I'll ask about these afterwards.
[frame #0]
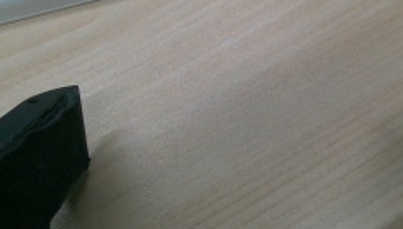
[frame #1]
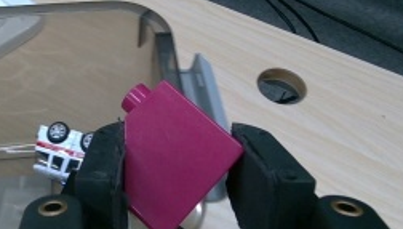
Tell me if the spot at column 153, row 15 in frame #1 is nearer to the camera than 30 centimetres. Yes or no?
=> Yes
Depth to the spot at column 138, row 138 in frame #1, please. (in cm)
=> Close to 9.0 centimetres.
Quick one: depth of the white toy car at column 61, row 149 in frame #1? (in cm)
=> It's about 24.3 centimetres away.
